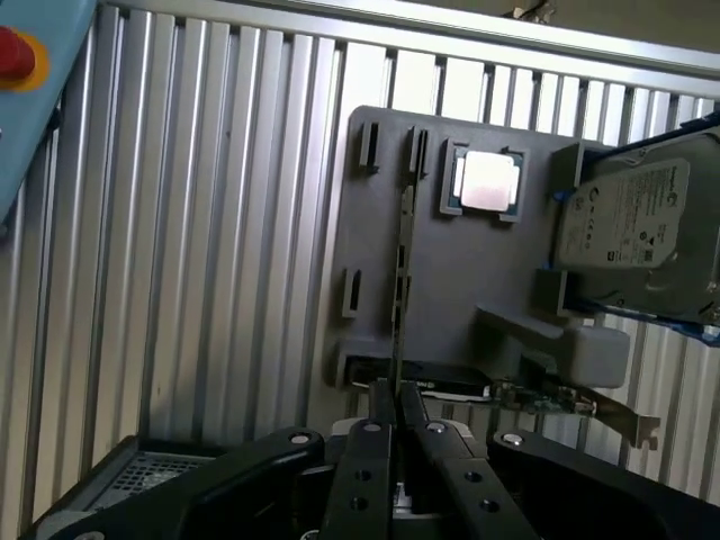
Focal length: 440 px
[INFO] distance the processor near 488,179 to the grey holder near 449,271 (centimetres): 7.6
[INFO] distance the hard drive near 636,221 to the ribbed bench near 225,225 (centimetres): 28.0
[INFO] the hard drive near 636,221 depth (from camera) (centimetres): 26.4
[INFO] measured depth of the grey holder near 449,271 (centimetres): 34.7
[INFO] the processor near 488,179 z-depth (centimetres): 33.2
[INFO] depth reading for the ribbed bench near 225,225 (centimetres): 34.1
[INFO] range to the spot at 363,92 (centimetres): 34.3
